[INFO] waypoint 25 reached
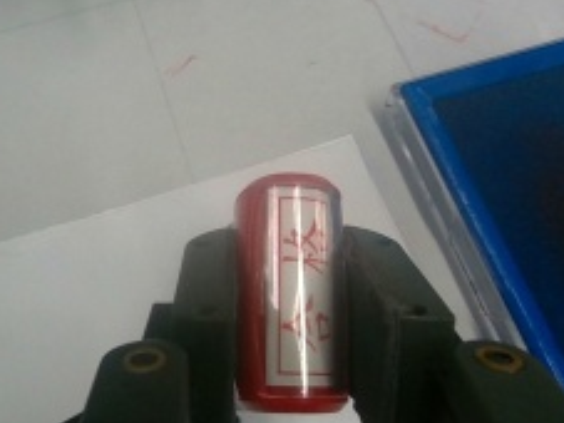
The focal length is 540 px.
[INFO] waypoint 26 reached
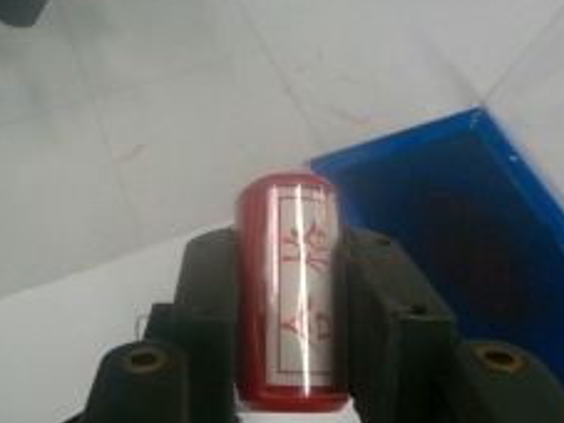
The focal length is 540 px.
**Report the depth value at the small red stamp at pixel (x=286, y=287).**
about 8.9 centimetres

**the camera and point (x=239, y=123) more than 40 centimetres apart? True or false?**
false

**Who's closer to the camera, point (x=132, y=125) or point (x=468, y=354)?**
point (x=468, y=354)

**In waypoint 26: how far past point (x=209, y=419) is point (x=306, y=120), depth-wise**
about 18.8 centimetres

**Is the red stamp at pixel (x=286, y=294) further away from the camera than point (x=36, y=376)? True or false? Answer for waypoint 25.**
false

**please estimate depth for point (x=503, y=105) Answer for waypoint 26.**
about 27.0 centimetres

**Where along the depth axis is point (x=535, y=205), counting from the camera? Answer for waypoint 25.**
about 17.5 centimetres

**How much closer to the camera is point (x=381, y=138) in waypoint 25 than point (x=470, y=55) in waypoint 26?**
8.8 centimetres

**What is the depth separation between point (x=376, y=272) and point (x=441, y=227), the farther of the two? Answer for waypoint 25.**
about 9.9 centimetres

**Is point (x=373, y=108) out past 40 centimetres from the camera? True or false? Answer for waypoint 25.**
false

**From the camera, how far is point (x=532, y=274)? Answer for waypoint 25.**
about 16.5 centimetres

